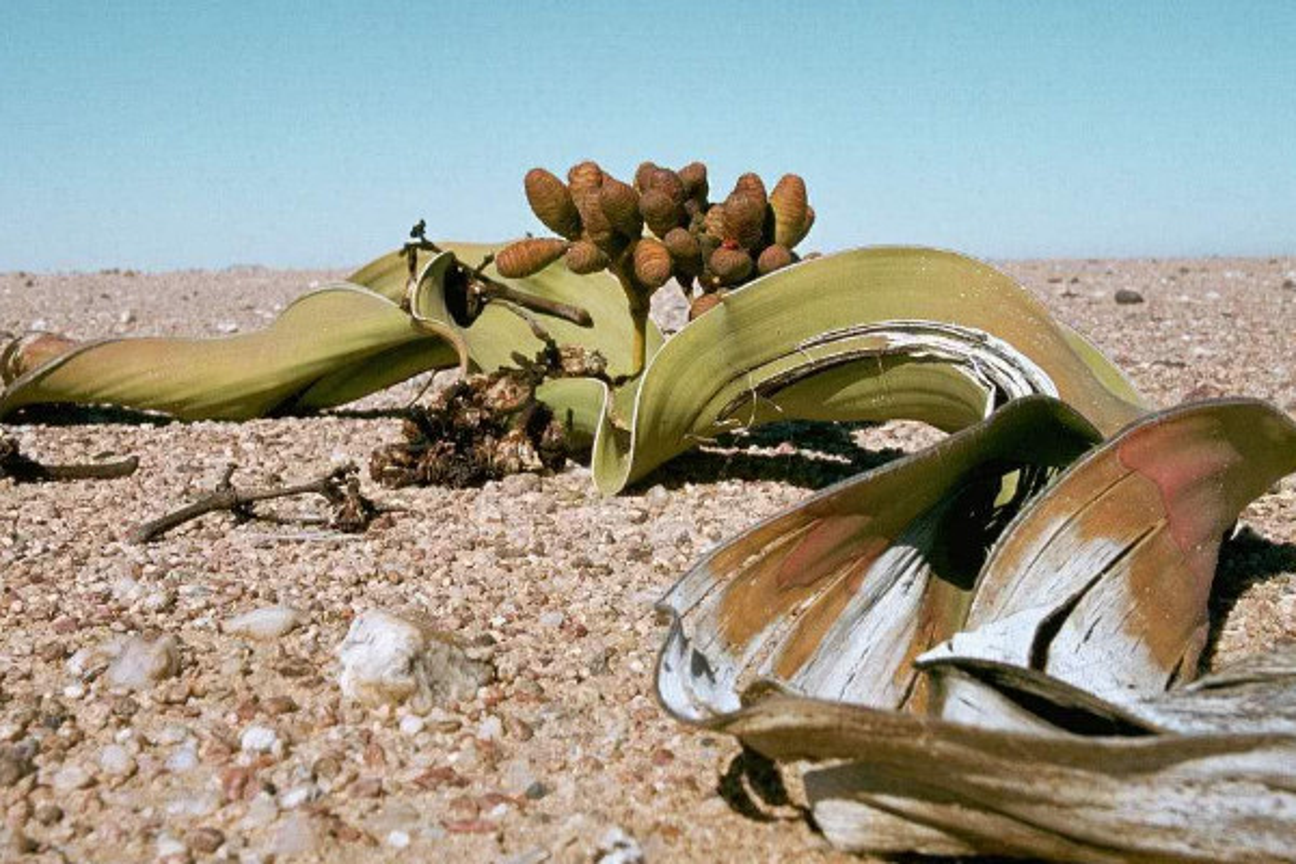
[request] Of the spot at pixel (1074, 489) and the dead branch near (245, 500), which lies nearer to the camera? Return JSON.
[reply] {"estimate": "spot at pixel (1074, 489)"}
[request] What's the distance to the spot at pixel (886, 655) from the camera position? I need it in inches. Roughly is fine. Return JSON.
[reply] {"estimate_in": 34}
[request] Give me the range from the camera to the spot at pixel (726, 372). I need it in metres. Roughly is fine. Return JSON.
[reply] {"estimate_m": 1.13}
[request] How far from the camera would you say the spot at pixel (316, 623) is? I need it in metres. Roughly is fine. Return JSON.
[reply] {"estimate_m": 0.99}
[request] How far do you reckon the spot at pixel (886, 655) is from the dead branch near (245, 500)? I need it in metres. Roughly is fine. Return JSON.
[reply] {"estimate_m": 0.45}
